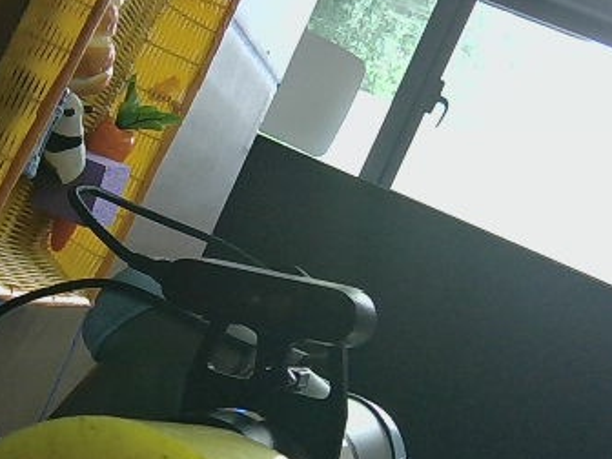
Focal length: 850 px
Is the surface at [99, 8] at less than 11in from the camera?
Nope

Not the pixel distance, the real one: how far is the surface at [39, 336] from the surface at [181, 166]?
It comes to 12.9in.

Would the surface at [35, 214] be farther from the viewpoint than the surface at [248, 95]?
Nope

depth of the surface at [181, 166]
45.1in or so.

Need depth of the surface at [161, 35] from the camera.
34.8in or so.

